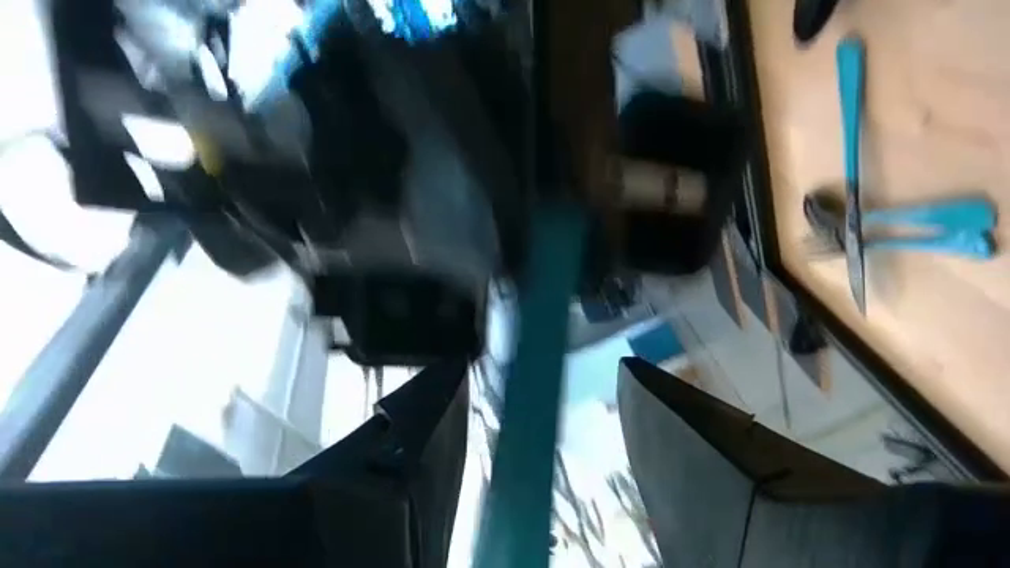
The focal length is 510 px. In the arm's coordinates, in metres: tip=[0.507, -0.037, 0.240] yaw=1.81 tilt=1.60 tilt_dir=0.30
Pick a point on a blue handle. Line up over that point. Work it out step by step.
Blue handle: at (966, 213)
Spot straight below the gripper: right of the image
Error right in the image ≈ 0.131 m (measured parallel to the ground, though from here the point appears left of the landing spot)
Error up in the image ≈ -0.200 m
Image right, in the arm's axes = (cos(yaw), sin(yaw)) = (cos(1.81), sin(1.81)) = (-0.237, 0.972)
Image up, in the arm's axes = (-sin(yaw), cos(yaw)) = (-0.972, -0.237)
Move = error right × image right + error up × image up = 0.131 × (-0.237, 0.972) + (-0.200) × (-0.972, -0.237) = (0.163, 0.175) m
Goal = tip + move = (0.507, -0.037) + (0.163, 0.175) = (0.670, 0.138) m
Length of the move = √(0.163² + 0.175²) = 0.239 m
Lined up to begin with (within 0.02 m)? 0.239 ≥ 0.02, so no
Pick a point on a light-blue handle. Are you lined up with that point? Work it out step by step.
Light-blue handle: at (849, 52)
Spot straight below the gripper: right of the image
Error right in the image ≈ 0.032 m (measured parallel to the ground, though from here the point appears left of the landing spot)
Error up in the image ≈ -0.273 m
Image right, in the arm's axes = (cos(yaw), sin(yaw)) = (cos(1.81), sin(1.81)) = (-0.237, 0.972)
Image up, in the arm's axes = (-sin(yaw), cos(yaw)) = (-0.972, -0.237)
Move = error right × image right + error up × image up = 0.032 × (-0.237, 0.972) + (-0.273) × (-0.972, -0.237) = (0.258, 0.096) m
Goal = tip + move = (0.507, -0.037) + (0.258, 0.096) = (0.765, 0.059) m
Length of the move = √(0.258² + 0.096²) = 0.275 m
Lined up (within 0.02 m)? 0.275 ≥ 0.02, so no
